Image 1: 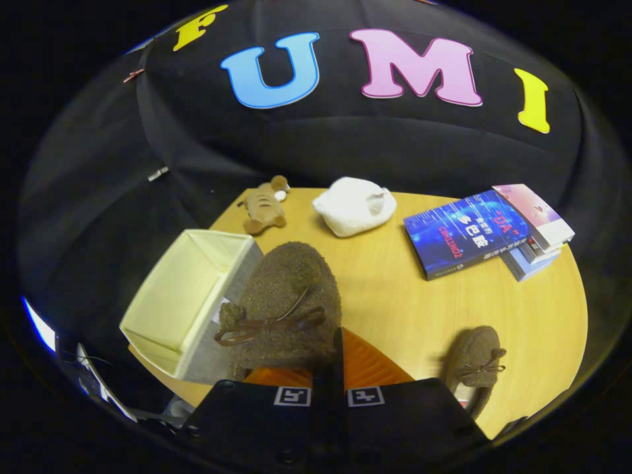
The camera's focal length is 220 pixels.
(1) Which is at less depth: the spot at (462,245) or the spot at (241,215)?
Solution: the spot at (462,245)
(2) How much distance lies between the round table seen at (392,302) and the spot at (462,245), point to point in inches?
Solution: about 7.5 in
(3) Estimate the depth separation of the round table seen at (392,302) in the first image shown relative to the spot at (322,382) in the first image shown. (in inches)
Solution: about 11.4 in
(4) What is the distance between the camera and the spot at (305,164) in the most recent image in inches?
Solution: about 28.5 in
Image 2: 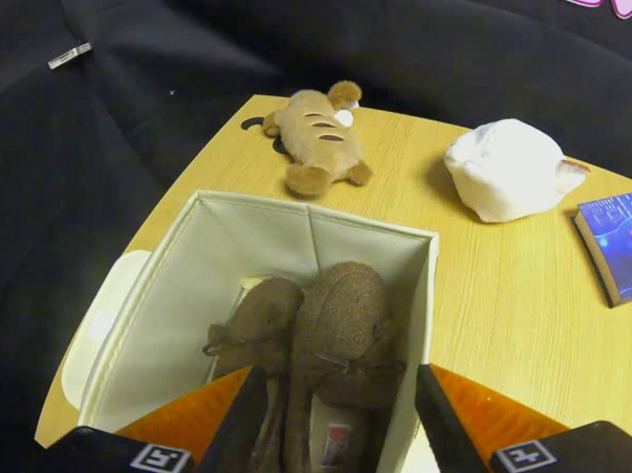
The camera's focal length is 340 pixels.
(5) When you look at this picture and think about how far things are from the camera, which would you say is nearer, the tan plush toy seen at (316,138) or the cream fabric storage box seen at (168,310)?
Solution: the cream fabric storage box
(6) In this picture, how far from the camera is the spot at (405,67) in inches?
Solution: about 21.3 in
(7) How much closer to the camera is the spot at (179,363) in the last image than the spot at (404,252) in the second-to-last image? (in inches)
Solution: 7.3 in
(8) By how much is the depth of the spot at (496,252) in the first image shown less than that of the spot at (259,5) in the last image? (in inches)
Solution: 7.2 in
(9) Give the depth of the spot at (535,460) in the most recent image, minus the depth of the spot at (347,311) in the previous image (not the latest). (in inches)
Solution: -12.7 in
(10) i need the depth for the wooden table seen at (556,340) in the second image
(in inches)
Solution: about 12.4 in
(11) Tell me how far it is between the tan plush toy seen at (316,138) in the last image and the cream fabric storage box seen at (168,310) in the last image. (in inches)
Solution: about 12.9 in
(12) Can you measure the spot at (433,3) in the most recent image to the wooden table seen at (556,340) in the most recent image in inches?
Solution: about 23.4 in
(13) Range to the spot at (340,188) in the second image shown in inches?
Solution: about 19.1 in
